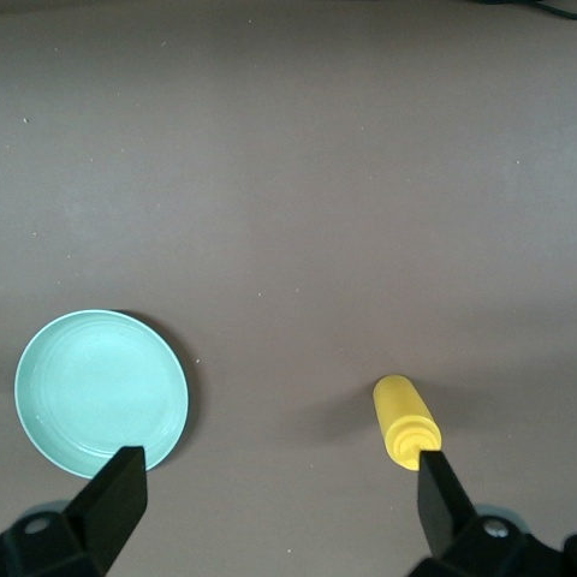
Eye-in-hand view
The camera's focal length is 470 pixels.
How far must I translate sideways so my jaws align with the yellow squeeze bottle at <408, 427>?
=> Roughly 9.0 centimeters right.
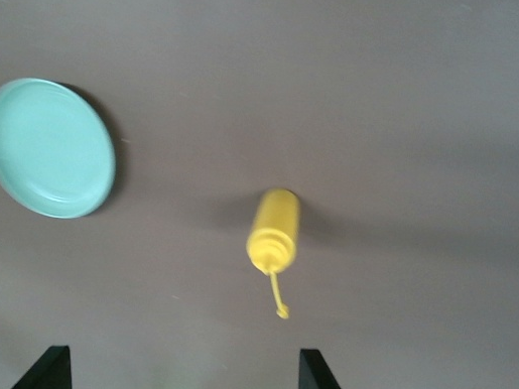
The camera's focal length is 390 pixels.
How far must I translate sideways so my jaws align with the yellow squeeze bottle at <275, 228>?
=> Roughly 7.7 centimeters right.
